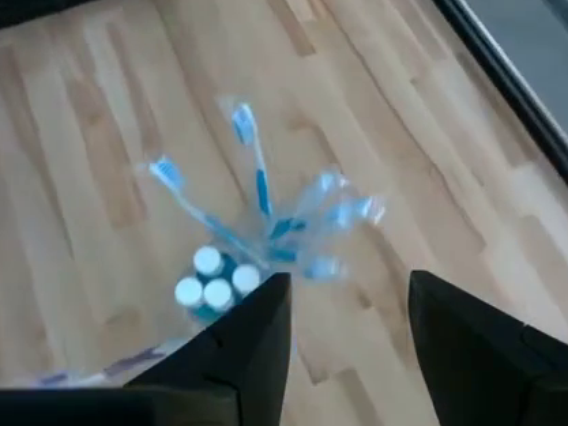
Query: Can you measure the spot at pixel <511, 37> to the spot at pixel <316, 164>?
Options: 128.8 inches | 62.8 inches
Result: 62.8 inches
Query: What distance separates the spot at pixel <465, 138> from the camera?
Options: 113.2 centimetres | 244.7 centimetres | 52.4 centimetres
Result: 52.4 centimetres
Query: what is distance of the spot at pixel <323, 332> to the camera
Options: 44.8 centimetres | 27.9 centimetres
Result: 44.8 centimetres
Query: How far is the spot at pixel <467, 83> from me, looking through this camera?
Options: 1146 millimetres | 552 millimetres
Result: 552 millimetres
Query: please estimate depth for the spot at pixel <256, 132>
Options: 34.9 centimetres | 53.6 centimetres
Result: 53.6 centimetres
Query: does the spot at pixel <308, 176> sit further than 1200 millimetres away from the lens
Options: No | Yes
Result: No
